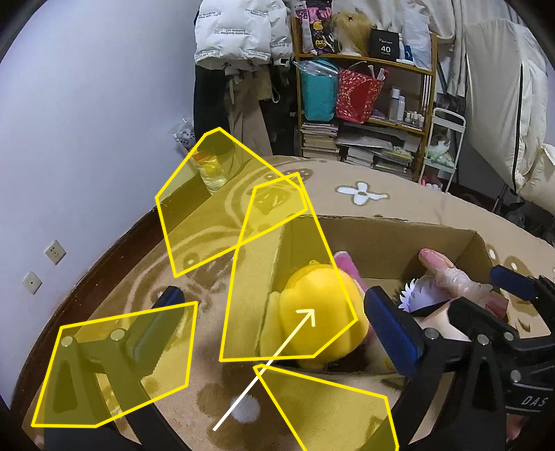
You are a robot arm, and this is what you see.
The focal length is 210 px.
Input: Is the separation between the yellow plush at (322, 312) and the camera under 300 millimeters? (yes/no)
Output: yes
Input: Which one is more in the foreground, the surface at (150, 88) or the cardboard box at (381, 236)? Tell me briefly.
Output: It looks like the cardboard box at (381, 236) is nearer.
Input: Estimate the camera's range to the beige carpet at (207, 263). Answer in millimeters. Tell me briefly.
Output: Around 332 millimeters.
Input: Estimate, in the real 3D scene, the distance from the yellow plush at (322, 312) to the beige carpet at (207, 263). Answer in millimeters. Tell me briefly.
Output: approx 243 millimeters
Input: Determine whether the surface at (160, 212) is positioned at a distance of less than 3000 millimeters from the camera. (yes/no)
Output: yes
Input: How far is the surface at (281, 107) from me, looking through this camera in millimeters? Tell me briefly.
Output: I'd say 1076 millimeters.
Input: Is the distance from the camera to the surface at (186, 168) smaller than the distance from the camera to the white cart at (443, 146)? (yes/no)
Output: no
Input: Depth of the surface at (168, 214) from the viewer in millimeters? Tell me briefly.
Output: Close to 1152 millimeters.
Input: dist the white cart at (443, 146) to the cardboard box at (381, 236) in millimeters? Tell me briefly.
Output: About 1068 millimeters apart.
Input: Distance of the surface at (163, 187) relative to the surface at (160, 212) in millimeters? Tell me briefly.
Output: approx 143 millimeters
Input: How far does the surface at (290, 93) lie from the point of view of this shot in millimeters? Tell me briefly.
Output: I'd estimate 1046 millimeters.
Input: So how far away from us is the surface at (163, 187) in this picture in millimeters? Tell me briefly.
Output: The surface at (163, 187) sits about 1085 millimeters away.
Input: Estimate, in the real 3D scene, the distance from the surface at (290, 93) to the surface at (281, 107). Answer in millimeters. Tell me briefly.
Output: They're about 104 millimeters apart.
